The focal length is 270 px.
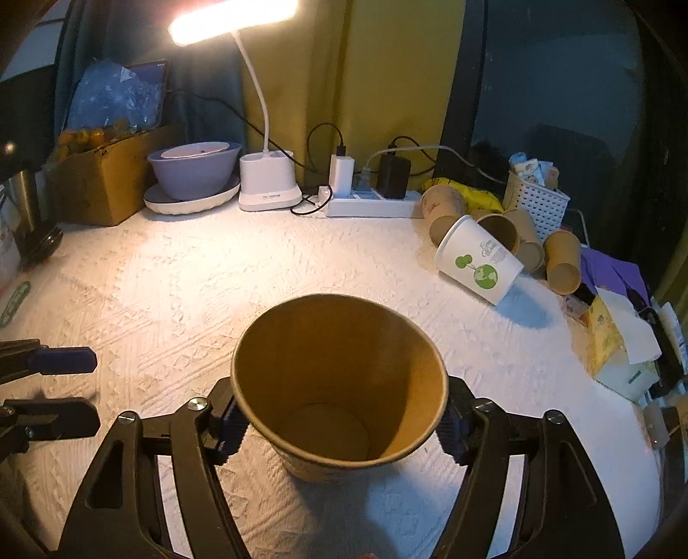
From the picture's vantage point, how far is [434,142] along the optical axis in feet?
1.275

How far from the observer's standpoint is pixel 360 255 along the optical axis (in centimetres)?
30.0

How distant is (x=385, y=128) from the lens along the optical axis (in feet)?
1.233

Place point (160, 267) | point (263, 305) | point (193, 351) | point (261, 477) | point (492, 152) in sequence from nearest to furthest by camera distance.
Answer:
point (261, 477) < point (193, 351) < point (263, 305) < point (160, 267) < point (492, 152)

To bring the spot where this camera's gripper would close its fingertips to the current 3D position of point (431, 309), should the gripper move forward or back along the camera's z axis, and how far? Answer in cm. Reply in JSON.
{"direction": "forward", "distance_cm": 10.6}

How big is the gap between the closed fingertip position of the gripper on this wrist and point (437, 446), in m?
0.086

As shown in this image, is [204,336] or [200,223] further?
[200,223]

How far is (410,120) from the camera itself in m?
0.363

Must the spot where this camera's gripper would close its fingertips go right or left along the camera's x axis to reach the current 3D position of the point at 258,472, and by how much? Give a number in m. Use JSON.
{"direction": "left", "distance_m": 0.046}

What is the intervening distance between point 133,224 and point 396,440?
0.436 m

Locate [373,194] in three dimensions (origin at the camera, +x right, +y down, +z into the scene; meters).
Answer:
(0.053, -0.140, 0.409)

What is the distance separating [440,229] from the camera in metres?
0.318

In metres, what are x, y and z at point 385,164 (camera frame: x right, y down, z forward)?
(0.070, -0.181, 0.380)

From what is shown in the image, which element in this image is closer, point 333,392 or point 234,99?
point 333,392

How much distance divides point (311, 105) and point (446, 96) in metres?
0.221

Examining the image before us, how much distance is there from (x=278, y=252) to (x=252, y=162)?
18.9cm

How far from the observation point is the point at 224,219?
0.345 meters

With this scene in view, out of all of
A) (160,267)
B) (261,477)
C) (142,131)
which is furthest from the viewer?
(142,131)

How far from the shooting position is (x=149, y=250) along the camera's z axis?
0.265 m

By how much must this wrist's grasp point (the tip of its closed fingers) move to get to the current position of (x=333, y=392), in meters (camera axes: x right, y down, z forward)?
(-0.005, 0.023, 0.005)

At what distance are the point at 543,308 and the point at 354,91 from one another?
40.3cm

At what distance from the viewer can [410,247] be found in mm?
329

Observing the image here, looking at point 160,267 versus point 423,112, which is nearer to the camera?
point 160,267

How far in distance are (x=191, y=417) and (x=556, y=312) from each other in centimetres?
35.2

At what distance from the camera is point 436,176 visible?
1.452ft

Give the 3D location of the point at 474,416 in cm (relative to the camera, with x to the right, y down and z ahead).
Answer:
(4.2, 4.3, 6.8)

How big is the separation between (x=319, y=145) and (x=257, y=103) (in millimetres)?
129
